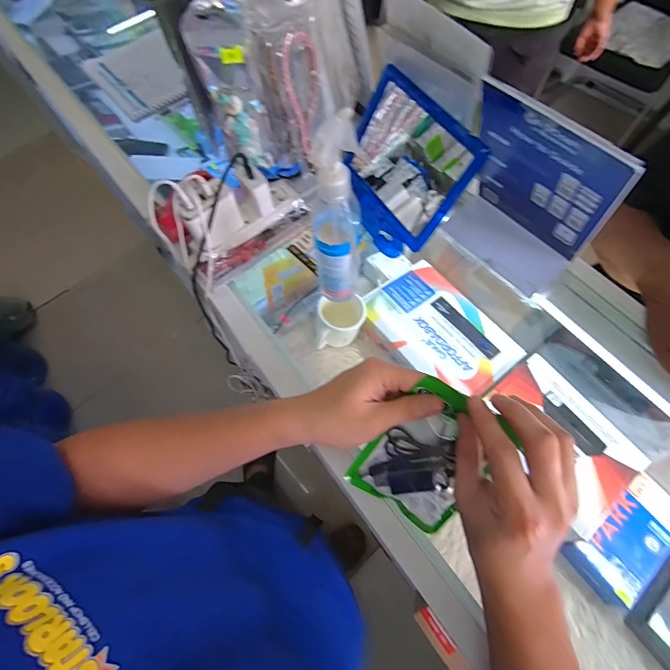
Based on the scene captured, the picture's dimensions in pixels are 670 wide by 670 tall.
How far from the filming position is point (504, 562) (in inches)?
10.10

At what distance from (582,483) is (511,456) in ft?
1.284

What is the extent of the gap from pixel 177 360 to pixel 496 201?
1.721 meters

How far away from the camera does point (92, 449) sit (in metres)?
0.326

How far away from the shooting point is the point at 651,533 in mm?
539

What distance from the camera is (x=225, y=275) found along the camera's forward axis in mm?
475

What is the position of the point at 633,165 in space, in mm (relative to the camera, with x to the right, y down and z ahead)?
(225, -128, 278)

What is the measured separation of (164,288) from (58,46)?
36.61 inches

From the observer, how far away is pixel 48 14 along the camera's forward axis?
49.09 inches

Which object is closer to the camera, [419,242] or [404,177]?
[419,242]

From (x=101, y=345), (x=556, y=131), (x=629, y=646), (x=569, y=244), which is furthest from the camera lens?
(x=101, y=345)

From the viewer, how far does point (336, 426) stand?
12.17 inches

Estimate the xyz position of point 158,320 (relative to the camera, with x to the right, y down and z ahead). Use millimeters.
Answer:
(-856, -69, 1790)

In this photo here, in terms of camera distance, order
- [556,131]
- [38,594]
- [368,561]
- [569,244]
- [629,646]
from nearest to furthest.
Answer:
[38,594], [556,131], [569,244], [629,646], [368,561]

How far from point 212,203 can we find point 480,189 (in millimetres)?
346

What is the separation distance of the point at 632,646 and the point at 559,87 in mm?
2623

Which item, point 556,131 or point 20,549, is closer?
point 20,549

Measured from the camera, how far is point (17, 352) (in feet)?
4.708

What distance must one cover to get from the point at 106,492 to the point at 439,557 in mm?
302

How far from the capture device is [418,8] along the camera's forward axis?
37.0cm

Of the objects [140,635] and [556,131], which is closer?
[140,635]

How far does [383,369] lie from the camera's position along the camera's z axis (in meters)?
0.315

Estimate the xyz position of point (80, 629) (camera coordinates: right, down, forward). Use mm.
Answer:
(-130, 150, 188)
